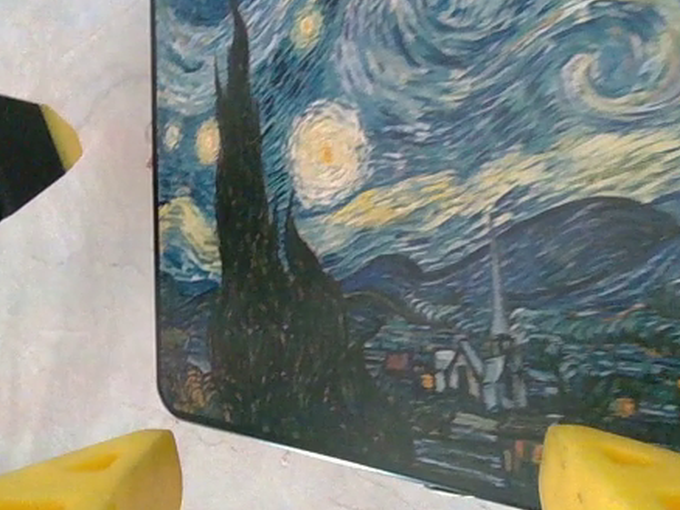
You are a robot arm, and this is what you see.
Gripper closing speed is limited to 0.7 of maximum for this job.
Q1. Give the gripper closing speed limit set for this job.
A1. The gripper closing speed is limited to 0.7 of maximum.

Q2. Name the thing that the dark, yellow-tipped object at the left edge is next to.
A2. the flat panel with a painting print

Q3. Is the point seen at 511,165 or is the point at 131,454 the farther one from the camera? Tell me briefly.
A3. Farther: the point seen at 511,165

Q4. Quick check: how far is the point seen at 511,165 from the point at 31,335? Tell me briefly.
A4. Straight line: 44.9cm.

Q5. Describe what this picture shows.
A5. A flat, round-cornered item printed with Van Gogh's The Starry Night lies on a pale surface, with yellow gripper fingers at the bottom and a black, yellow-tipped object at the left.

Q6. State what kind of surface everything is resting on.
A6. a pale, marble-look surface

